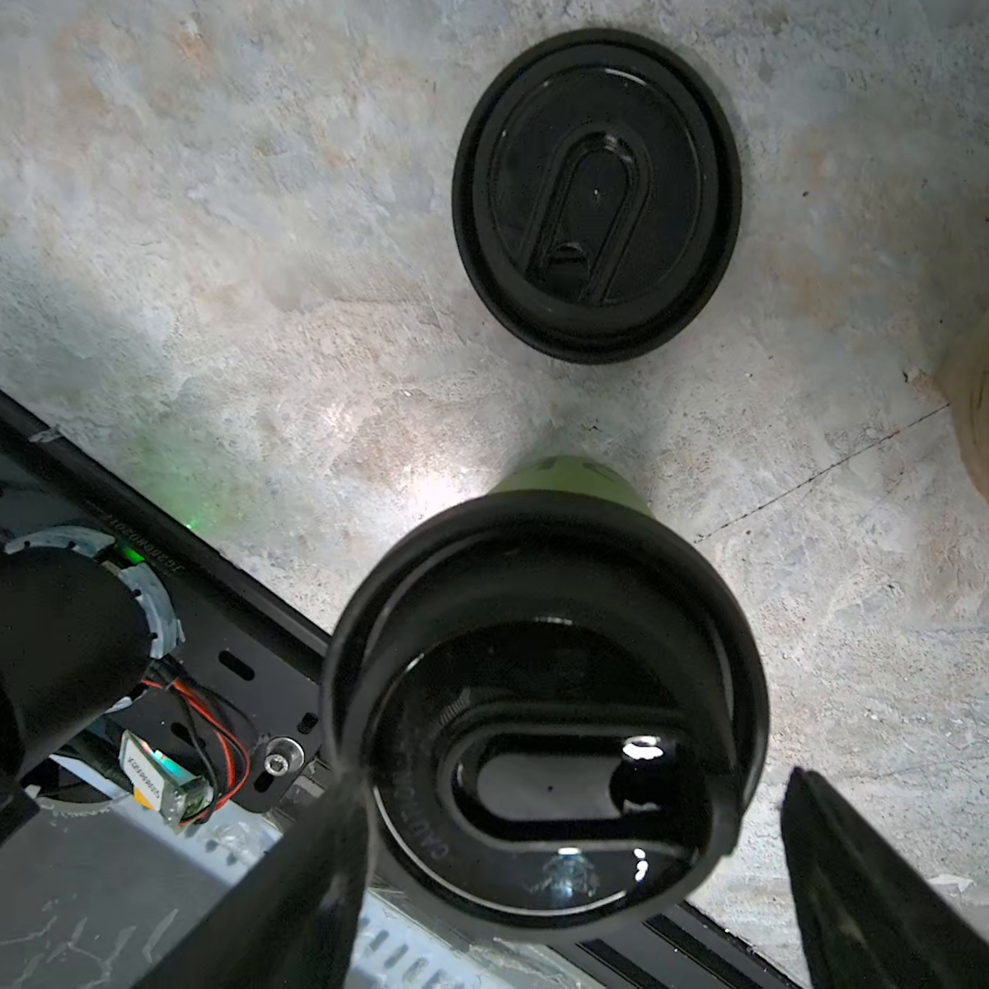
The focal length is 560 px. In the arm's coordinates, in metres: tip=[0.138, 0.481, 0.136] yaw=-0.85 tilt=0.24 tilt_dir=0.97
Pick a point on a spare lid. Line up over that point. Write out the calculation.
Spare lid: at (597, 191)
Spot straight below the gripper: (569, 801)
Gap right in the picture ≈ 0.002 m
Gap up in the picture ≈ 0.111 m
Picture right, in the arm's axes = (cos(yaw), sin(yaw)) = (cos(-0.85), sin(-0.85)) = (0.660, -0.751)
Picture up, in the arm's axes = (-sin(yaw), cos(yaw)) = (0.751, 0.660)
Move = gap right · picture right + gap up · picture up = 0.002 · (0.660, -0.751) + 0.111 · (0.751, 0.660) = (0.085, 0.072) m
Goal = tip + move = (0.138, 0.481) + (0.085, 0.072) = (0.223, 0.553) m
Length of the move = √(0.085² + 0.072²) = 0.111 m
Already lined up (within 0.02 m)? 0.111 ≥ 0.02, so no
